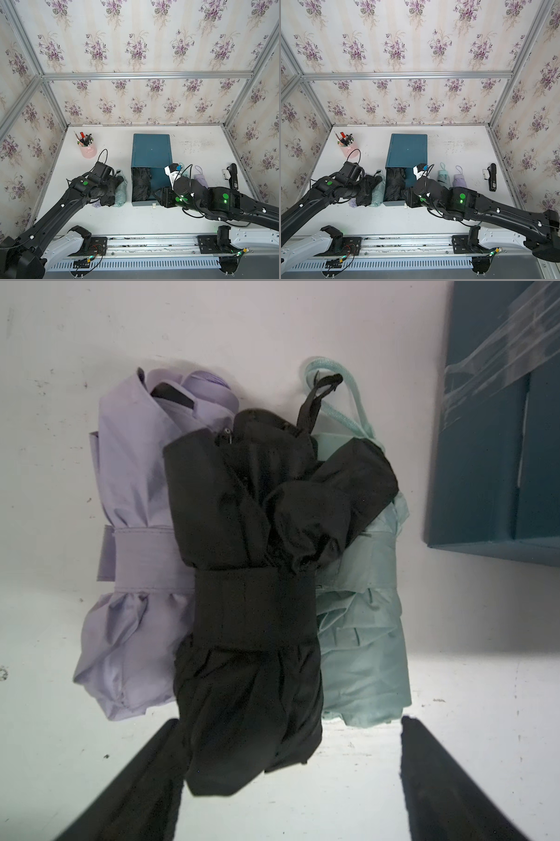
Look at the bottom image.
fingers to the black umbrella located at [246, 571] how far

About 2.4 inches

